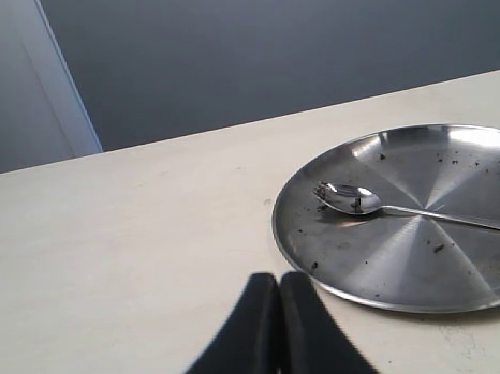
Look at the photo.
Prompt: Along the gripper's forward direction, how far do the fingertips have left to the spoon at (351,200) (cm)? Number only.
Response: 34.6

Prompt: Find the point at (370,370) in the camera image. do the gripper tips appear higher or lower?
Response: Higher

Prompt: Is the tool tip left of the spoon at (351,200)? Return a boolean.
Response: True

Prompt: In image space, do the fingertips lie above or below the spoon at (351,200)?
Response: Below

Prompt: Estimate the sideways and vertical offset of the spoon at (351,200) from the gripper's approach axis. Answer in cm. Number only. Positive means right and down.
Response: 7.2, 12.4

